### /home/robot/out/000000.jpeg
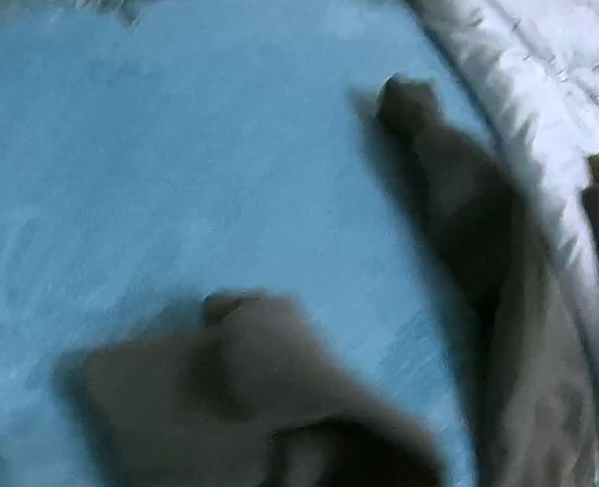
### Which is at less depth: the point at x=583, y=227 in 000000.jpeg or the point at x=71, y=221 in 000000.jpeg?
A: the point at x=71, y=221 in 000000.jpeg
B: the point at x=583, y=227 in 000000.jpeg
A

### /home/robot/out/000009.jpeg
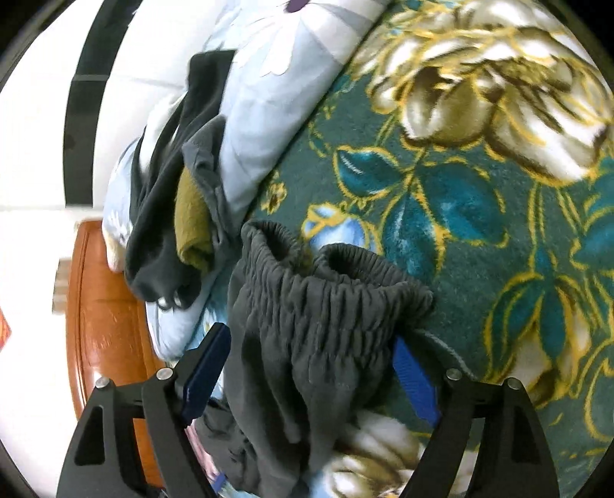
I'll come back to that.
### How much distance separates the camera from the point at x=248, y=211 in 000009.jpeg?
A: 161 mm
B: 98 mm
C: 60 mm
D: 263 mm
D

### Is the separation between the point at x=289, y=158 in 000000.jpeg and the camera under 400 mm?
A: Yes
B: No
A

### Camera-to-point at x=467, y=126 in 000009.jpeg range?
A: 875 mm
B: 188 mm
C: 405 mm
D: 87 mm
D

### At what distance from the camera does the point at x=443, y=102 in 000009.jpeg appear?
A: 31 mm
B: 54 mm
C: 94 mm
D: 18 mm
C

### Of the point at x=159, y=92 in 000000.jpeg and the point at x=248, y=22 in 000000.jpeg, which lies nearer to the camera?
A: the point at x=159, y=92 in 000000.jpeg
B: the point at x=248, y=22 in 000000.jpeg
A

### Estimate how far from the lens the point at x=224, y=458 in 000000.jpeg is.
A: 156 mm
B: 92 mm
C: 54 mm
A

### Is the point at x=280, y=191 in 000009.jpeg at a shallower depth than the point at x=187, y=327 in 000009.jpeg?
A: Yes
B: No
A

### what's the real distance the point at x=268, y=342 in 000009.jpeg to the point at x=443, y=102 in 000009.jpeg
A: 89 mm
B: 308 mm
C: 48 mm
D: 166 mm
D

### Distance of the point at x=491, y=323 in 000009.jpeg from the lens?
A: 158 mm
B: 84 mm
B

